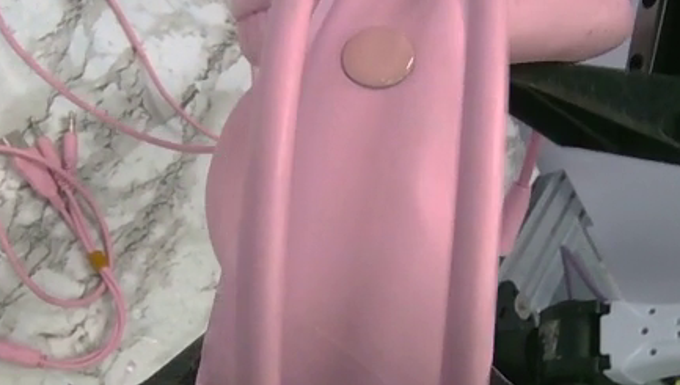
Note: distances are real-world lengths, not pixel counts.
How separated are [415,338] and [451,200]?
0.021 m

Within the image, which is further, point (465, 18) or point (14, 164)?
point (14, 164)

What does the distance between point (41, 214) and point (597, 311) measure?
0.444 metres

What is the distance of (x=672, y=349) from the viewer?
0.520 metres

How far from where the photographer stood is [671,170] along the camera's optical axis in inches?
31.30

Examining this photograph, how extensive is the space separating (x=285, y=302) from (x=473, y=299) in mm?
29

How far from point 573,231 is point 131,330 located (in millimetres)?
623

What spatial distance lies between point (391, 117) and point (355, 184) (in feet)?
0.039

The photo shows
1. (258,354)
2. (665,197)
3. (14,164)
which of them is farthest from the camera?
(665,197)

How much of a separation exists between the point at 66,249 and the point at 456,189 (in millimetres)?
369

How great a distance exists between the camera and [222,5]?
1.817 feet

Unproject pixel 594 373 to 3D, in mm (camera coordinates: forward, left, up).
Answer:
(551, -214, -152)

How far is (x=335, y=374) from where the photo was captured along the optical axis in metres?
0.100

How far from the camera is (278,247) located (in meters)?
0.098

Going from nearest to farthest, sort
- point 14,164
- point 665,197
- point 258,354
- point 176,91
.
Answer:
point 258,354 → point 14,164 → point 176,91 → point 665,197

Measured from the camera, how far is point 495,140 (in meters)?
0.098

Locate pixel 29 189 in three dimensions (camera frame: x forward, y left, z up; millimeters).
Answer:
(413, 185, 1)

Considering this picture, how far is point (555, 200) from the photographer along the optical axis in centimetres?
85.5

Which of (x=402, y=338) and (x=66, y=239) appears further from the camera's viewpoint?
(x=66, y=239)

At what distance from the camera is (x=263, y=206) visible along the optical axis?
0.098 m

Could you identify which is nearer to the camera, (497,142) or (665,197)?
(497,142)

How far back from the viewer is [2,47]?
42.4 cm

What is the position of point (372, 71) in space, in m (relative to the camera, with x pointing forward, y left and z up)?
(0.109, -0.005, 0.019)
